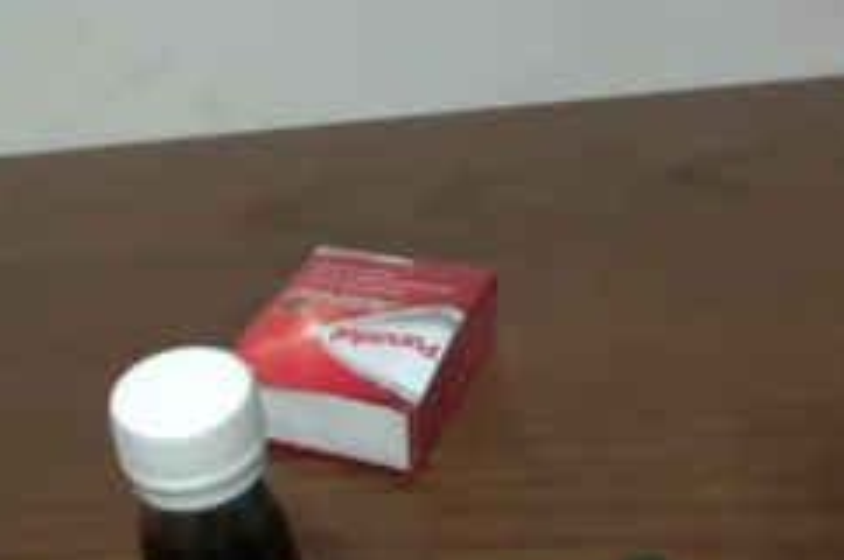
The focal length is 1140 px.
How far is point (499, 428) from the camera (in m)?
0.387
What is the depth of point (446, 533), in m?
0.345
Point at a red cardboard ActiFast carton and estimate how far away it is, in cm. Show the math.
Location: (365, 341)
Edges: (246, 330), (466, 374)
Apparent size = √((466 − 246)² + (374 − 330)²) = 224 px
Actual size ≈ 7.6 cm
Depth = focal length × actual size ÷ apparent size = 1140 × 7.6 ÷ 224 = 38.7 cm
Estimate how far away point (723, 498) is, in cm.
35.1
